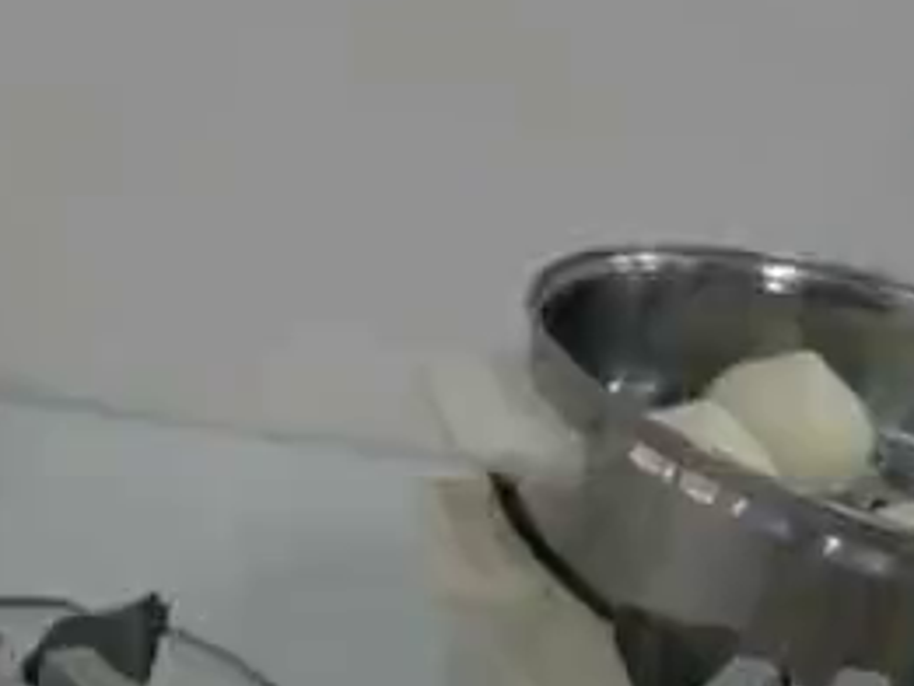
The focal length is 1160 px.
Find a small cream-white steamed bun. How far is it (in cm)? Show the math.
Pixel: (786, 397)
Endpoints: (749, 362), (860, 479)
Size in pixels = sqrt((860 - 749)^2 + (479 - 362)^2) = 161 px
Physical size ≈ 6.7 cm
Depth = focal length * physical size / size in pixels = 1160 * 6.7 / 161 = 48.3 cm
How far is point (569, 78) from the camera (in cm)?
67.9
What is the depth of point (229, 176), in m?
0.719
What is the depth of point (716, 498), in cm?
34.0
